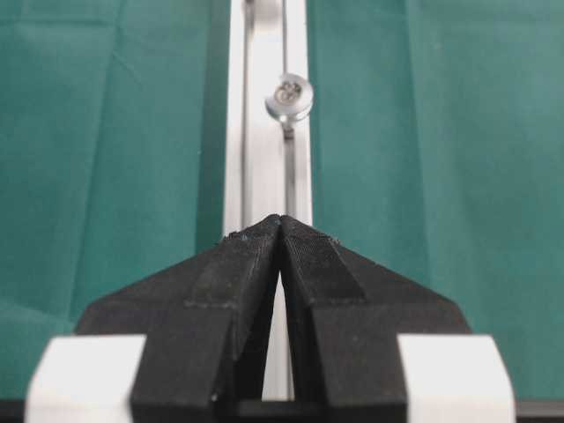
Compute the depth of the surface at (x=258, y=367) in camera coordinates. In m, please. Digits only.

0.097

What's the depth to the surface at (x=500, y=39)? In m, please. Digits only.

0.466

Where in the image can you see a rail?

(x=264, y=133)

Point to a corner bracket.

not found

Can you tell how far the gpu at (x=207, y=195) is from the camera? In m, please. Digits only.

not in frame

